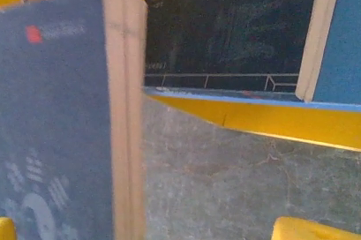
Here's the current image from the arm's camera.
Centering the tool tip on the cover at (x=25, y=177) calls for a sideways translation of 4.8cm to the left.
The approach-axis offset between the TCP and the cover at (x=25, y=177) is 4.4cm.
